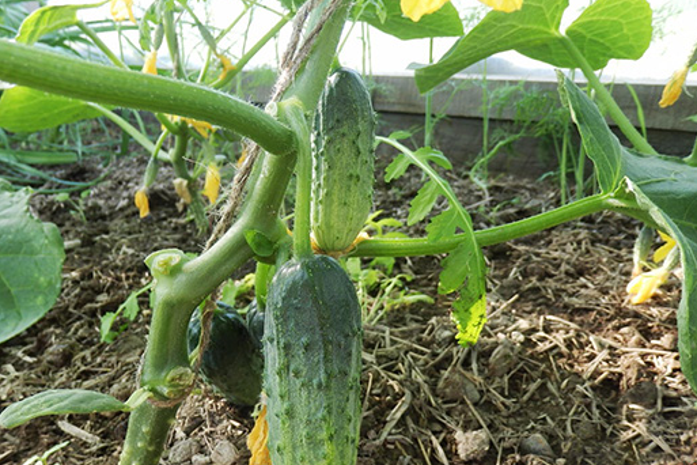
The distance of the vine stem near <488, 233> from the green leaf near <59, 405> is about 21.4 centimetres.
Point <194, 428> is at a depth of 47.8 centimetres.
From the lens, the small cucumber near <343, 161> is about 41.3 centimetres away.
